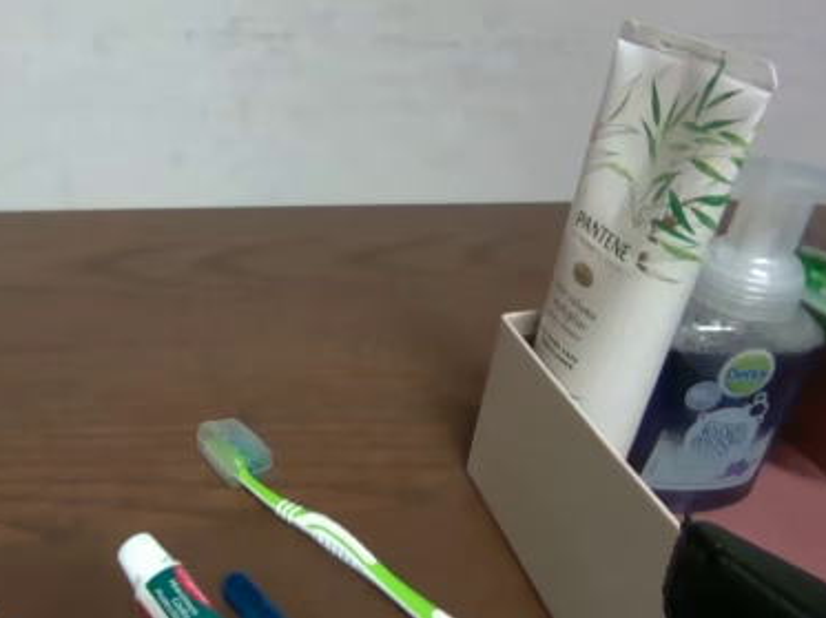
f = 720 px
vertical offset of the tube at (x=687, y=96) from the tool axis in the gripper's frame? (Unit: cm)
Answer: 3.3 centimeters up.
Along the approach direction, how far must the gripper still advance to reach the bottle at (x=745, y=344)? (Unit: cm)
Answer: Approx. 18.6 centimeters.
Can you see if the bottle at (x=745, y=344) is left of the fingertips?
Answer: No.
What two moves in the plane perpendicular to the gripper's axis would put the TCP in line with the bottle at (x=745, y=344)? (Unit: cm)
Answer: 17.7 centimeters right, then 6.9 centimeters down.
